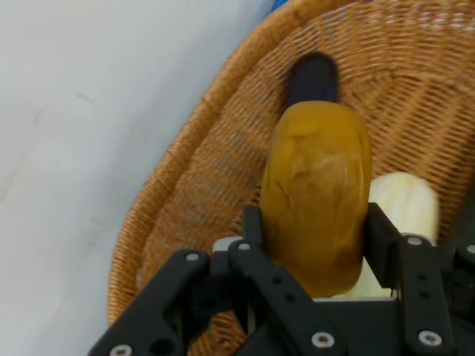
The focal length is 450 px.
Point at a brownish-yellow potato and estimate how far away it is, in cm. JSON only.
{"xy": [317, 174], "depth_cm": 16.4}
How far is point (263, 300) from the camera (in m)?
0.11
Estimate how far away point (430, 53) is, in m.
0.35
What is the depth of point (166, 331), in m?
0.10
